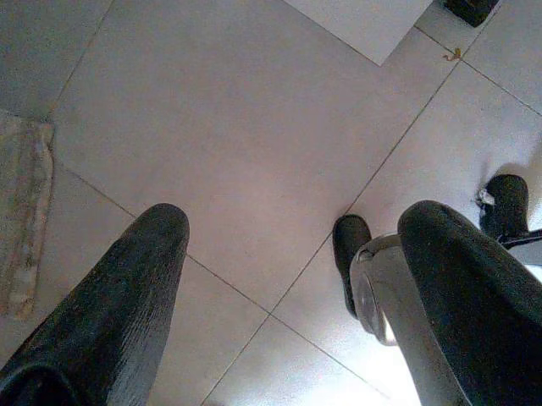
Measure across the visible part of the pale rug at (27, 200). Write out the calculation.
Real size ≈ 38.8 cm
Edge pixels: (27, 119), (27, 317)
Size in pixels = 317 − 119 = 198 px
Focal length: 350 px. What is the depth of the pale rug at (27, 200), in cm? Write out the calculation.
Depth = focal length × real size ÷ size in pixels = 350 × 38.8 ÷ 198 = 68.6 cm
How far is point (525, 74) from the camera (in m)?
0.565
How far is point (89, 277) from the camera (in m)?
0.069
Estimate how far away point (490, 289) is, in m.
0.066
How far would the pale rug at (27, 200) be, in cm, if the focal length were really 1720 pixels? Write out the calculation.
Depth = focal length × real size ÷ size in pixels = 1720 × 38.8 ÷ 198 = 337.1 cm
